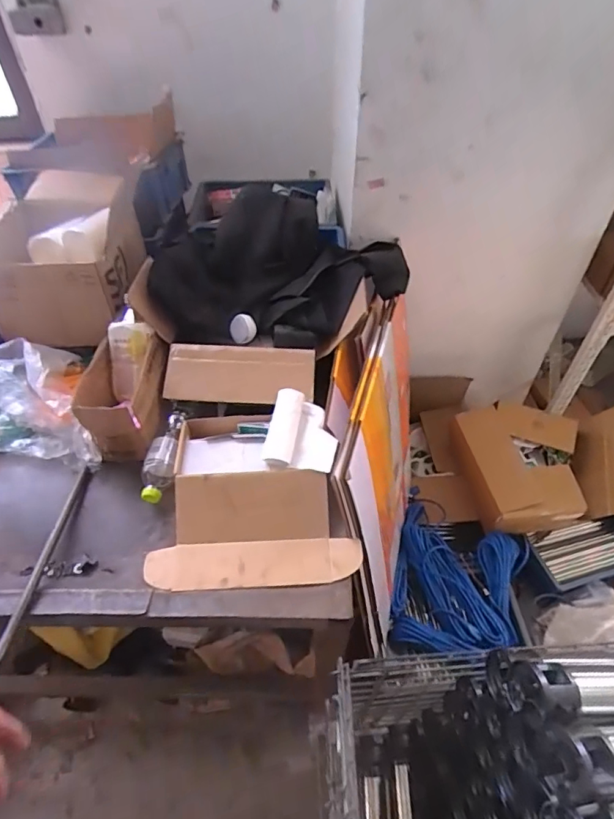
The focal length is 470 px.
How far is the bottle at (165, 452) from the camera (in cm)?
87.6
